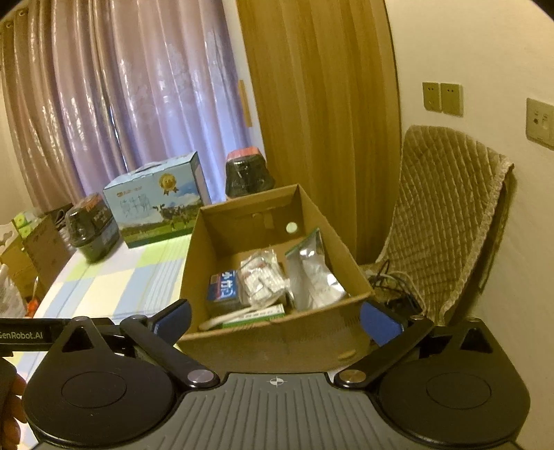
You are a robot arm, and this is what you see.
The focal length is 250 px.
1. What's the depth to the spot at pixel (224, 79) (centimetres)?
I'd estimate 128.2 cm.
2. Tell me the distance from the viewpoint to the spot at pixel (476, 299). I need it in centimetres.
Estimated at 58.9 cm.
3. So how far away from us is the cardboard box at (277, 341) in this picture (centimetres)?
Around 25.6 cm.
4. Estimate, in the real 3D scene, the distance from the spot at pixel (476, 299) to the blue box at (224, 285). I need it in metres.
That's roughly 0.713 m.
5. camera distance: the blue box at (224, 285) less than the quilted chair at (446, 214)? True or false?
True.
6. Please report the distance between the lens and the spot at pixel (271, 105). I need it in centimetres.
About 71.3 cm.
